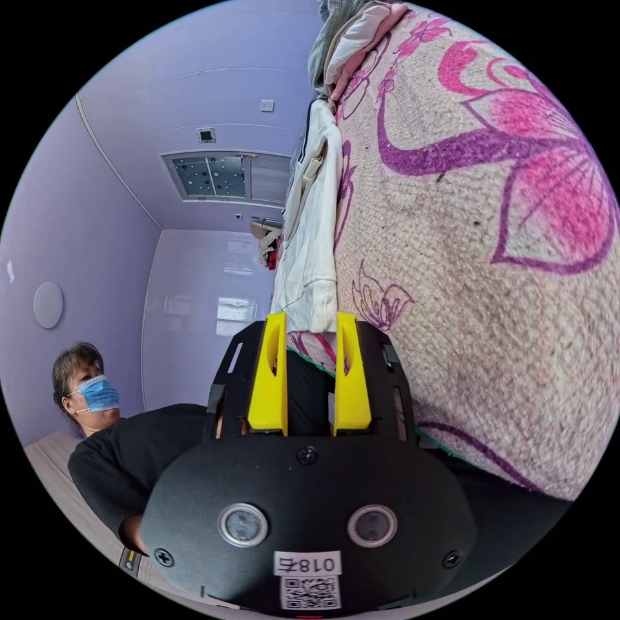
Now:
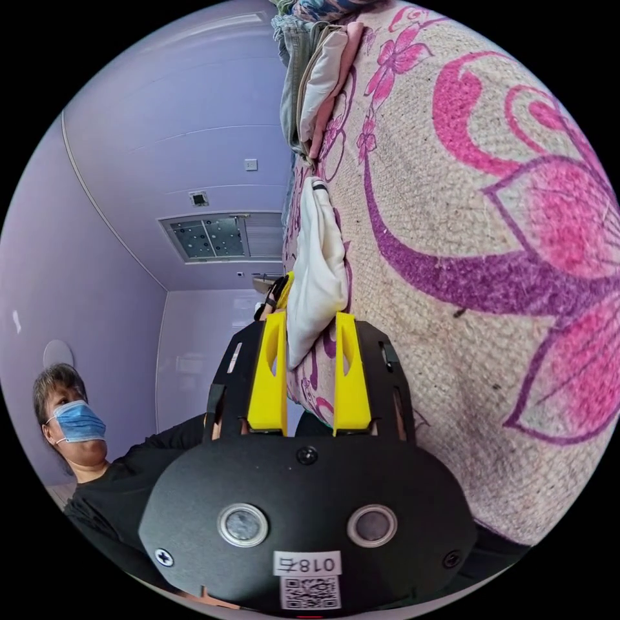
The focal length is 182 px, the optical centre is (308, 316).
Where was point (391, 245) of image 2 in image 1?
[392, 153]
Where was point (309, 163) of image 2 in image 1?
[330, 104]
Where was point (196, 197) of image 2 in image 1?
[203, 134]
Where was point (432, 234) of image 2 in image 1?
[423, 133]
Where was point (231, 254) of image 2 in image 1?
[232, 194]
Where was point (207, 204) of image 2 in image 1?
[214, 141]
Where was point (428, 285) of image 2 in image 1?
[418, 169]
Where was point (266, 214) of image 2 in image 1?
[274, 156]
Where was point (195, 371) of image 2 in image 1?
[183, 313]
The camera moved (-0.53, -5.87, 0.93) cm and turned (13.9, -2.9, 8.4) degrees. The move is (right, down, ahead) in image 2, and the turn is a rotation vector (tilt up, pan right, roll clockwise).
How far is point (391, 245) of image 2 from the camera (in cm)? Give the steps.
In image 1: (392, 153)
Lens distortion: too large to triangulate
Depth by eye ≈ 11.9 cm
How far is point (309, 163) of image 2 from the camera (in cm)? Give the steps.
In image 1: (330, 104)
Lens distortion: too large to triangulate
Depth by eye ≈ 34.4 cm
